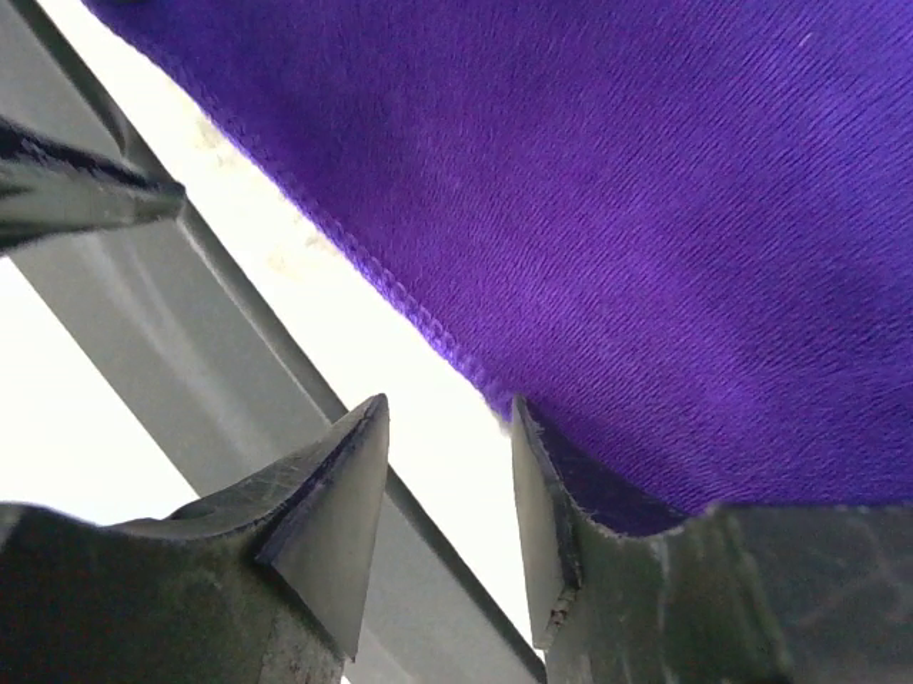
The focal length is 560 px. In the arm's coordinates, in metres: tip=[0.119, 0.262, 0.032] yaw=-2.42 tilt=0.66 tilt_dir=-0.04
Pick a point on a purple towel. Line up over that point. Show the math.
Purple towel: pixel (635, 207)
Spot straight below the gripper: (473, 386)
Gap right in the image ≈ 0.039 m
Gap up in the image ≈ 0.055 m
Image right, in the arm's axes = (cos(yaw), sin(yaw)) = (cos(-2.42), sin(-2.42)) = (-0.751, -0.661)
Image up, in the arm's axes = (-sin(yaw), cos(yaw)) = (0.661, -0.751)
Move = gap right * image right + gap up * image up = 0.039 * (-0.751, -0.661) + 0.055 * (0.661, -0.751) = (0.007, -0.067) m
Goal = tip + move = (0.119, 0.262) + (0.007, -0.067) = (0.126, 0.195) m
Distance to move = sqrt(0.007^2 + (-0.067)^2) = 0.067 m
Lined up already (within 0.02 m)? 0.067 >= 0.02, so no
